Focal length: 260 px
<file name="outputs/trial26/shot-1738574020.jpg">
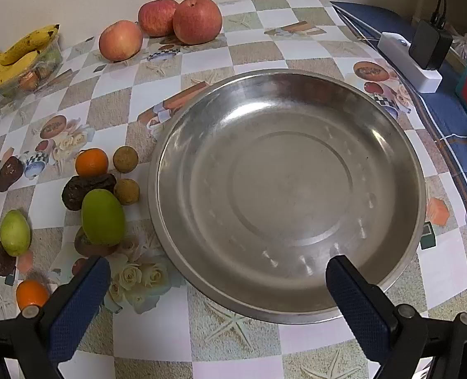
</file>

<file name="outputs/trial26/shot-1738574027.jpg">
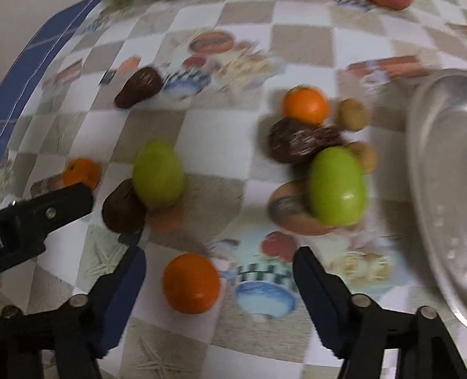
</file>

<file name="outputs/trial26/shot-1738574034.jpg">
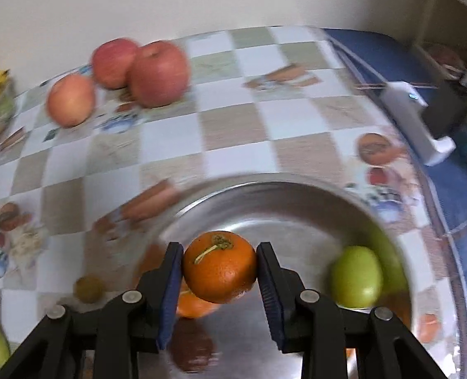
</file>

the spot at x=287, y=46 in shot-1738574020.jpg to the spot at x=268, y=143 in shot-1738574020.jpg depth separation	6.1 centimeters
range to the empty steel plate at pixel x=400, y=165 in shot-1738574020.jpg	19.4 centimeters
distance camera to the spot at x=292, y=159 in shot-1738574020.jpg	22.9 centimeters
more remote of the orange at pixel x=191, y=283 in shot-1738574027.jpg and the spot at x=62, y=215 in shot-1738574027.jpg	the orange at pixel x=191, y=283 in shot-1738574027.jpg
